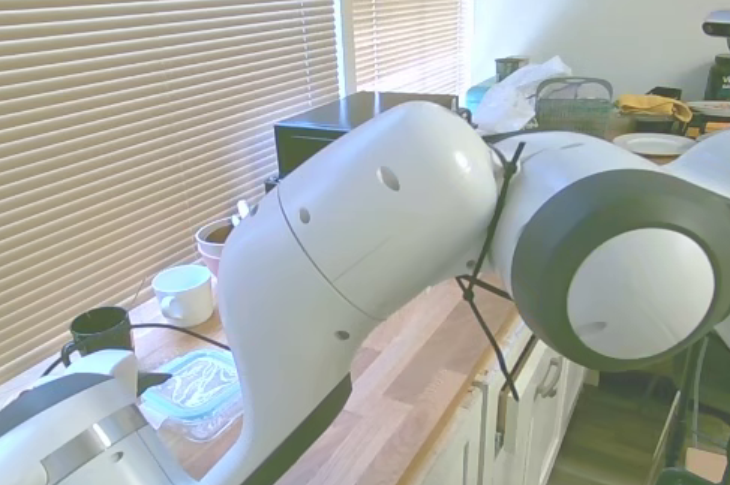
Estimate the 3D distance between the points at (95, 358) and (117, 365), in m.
0.022
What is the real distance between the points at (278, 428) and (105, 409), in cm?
15.1
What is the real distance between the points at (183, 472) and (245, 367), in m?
0.157
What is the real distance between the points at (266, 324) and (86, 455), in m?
0.188
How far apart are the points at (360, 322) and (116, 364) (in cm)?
35.0
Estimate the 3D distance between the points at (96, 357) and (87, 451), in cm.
18.8
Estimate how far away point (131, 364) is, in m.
0.627
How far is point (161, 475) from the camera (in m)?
0.434
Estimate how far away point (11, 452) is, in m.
0.409
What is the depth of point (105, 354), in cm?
59.5
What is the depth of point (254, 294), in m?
0.331
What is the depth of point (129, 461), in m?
0.425
